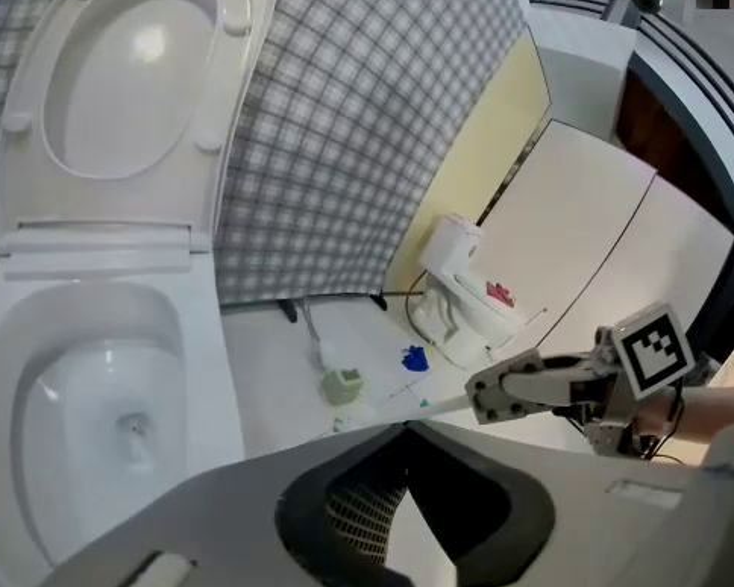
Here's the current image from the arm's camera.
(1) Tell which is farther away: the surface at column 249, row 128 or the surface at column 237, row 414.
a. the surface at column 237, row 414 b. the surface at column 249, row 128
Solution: b
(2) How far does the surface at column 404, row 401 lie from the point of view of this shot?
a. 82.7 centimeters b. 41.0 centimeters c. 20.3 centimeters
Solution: a
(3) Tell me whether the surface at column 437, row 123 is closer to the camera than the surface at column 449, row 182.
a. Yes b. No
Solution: a
